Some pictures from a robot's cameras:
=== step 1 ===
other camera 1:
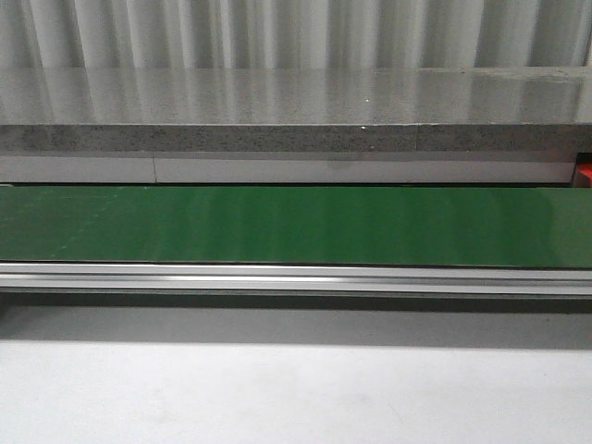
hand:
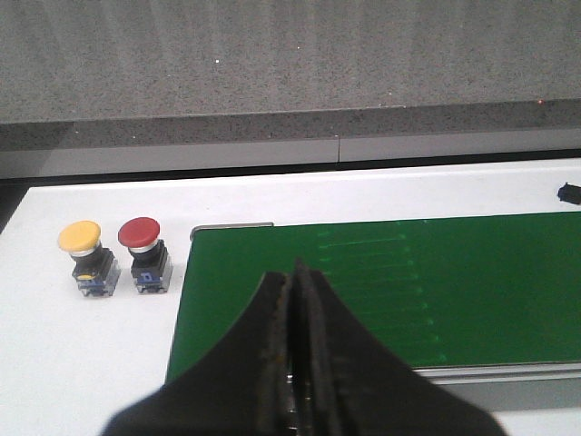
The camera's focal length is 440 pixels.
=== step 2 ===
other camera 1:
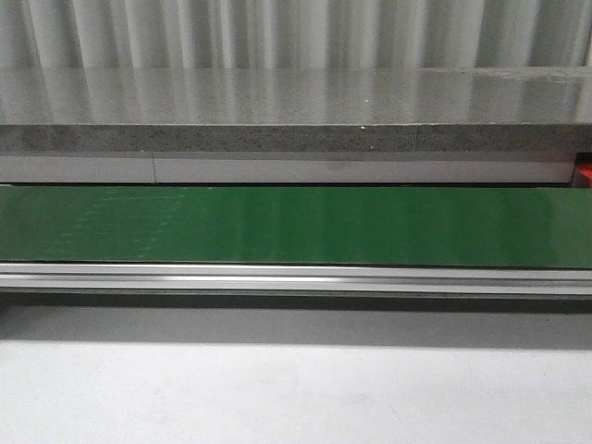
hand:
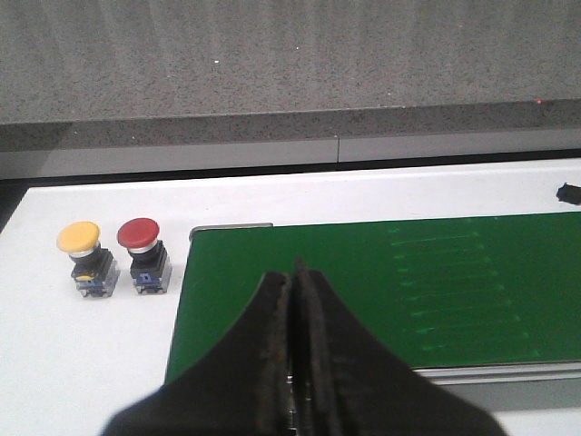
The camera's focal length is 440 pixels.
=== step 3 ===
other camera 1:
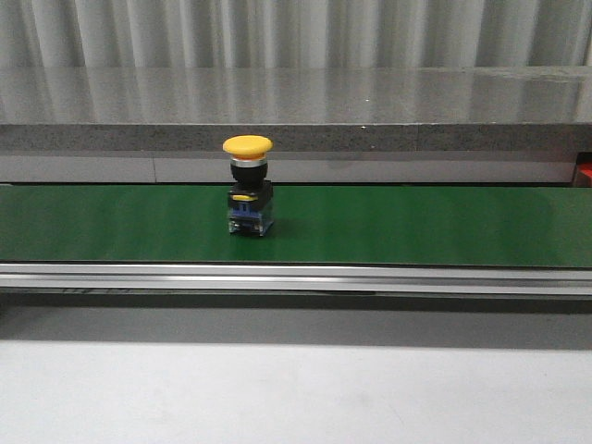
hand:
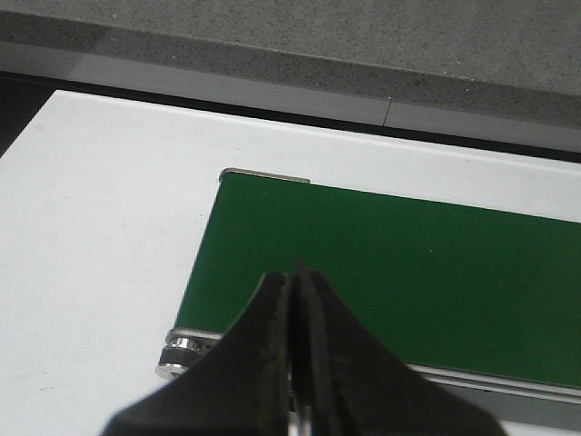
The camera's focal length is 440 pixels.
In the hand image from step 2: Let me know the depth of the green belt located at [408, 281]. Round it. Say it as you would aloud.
thirty-seven centimetres
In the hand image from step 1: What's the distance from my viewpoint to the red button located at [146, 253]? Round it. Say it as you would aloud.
forty-two centimetres
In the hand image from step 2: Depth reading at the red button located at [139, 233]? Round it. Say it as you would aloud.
forty-two centimetres
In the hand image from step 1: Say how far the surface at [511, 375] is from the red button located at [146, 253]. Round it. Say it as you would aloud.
thirty-two centimetres
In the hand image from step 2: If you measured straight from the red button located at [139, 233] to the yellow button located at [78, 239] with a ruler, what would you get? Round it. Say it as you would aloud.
five centimetres
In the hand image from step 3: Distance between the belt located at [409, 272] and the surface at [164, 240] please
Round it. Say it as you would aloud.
twenty-three centimetres
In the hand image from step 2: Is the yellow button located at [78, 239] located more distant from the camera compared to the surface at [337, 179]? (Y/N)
N
